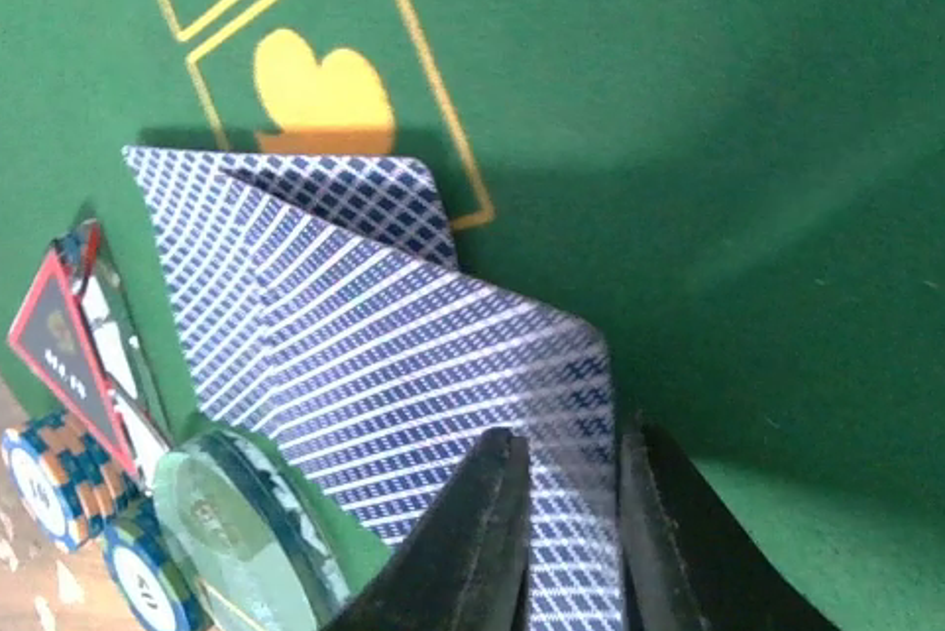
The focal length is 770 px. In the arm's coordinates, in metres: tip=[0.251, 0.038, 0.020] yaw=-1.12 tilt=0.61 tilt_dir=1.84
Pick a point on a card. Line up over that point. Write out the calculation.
Card: at (409, 378)
Spot straight below the gripper: (598, 444)
Error right in the image ≈ -0.033 m
Error up in the image ≈ -0.002 m
Image right, in the arm's axes = (cos(yaw), sin(yaw)) = (cos(-1.12), sin(-1.12)) = (0.436, -0.900)
Image up, in the arm's axes = (-sin(yaw), cos(yaw)) = (0.900, 0.436)
Move = error right × image right + error up × image up = -0.033 × (0.436, -0.900) + (-0.002) × (0.900, 0.436) = (-0.016, 0.029) m
Goal = tip + move = (0.251, 0.038) + (-0.016, 0.029) = (0.235, 0.067) m
Distance to move = √((-0.016)² + 0.029²) = 0.033 m
Lined up to begin with (within 0.02 m)? 0.033 ≥ 0.02, so no
